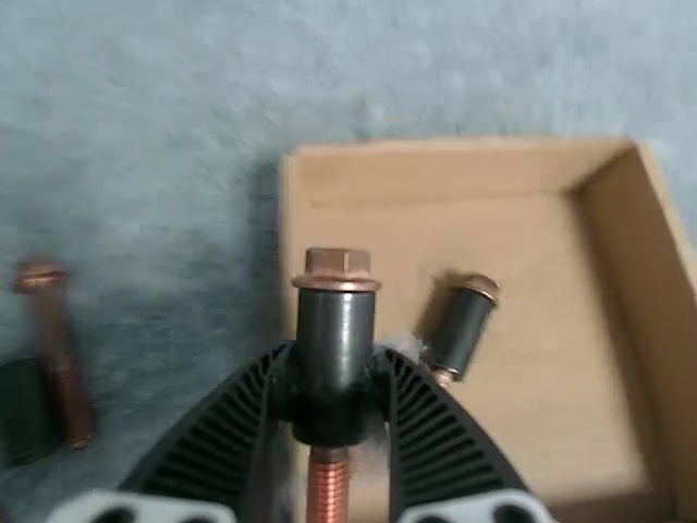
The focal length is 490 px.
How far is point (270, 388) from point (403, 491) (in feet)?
0.126

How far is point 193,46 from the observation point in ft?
0.886

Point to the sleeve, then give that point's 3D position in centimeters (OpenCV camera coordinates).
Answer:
(333, 338), at (-0.6, 1.8, 11.3)

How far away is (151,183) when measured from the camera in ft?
0.758

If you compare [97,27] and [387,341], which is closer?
[387,341]

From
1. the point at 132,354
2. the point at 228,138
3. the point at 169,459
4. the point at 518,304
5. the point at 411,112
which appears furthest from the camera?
the point at 411,112

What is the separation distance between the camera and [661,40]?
1.056ft

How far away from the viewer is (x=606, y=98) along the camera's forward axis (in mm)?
292

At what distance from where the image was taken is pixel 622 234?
0.224 meters

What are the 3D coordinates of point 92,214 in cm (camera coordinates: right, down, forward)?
(-12.1, -2.1, 22.1)

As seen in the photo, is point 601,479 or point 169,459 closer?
point 169,459

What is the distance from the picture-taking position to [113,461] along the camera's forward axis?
181 millimetres

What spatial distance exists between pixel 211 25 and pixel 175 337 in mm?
181

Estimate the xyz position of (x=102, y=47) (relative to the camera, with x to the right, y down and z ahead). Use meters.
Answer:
(-0.137, -0.114, 0.262)

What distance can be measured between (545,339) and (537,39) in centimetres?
19.5

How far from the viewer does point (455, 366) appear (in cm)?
19.6

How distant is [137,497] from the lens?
7.4cm

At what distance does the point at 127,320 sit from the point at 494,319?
0.157 meters
